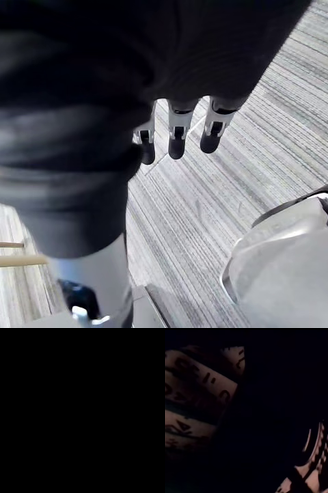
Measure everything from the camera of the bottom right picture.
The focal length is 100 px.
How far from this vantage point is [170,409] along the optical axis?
69 mm

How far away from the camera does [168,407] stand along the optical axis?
0.070m

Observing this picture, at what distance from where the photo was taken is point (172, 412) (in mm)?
70

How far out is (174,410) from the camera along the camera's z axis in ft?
0.217
